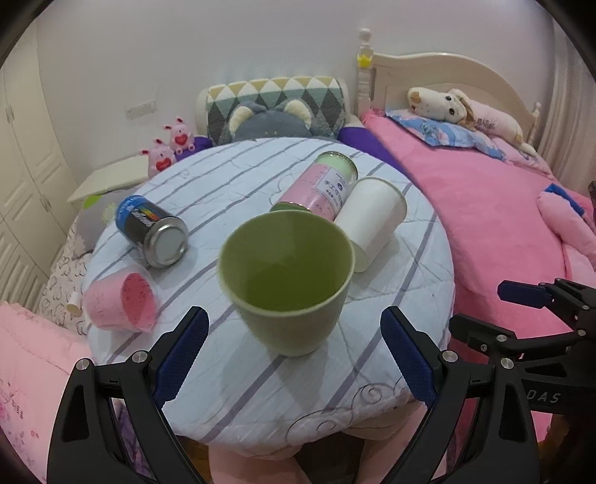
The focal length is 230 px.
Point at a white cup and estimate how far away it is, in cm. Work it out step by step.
Location: (375, 207)
Opposite edges: (343, 206), (389, 239)
Size in pixels = √((389 - 343)² + (239 - 206)²) = 57 px
Real size ≈ 5.7 cm
Distance from the camera = focal length × real size / size in pixels = 230 × 5.7 / 57 = 23.0 cm
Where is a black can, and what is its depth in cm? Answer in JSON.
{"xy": [158, 232], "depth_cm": 21.4}
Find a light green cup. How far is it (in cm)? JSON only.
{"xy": [286, 266], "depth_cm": 17.3}
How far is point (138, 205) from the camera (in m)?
0.24
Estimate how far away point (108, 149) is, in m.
1.11
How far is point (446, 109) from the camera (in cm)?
81.5
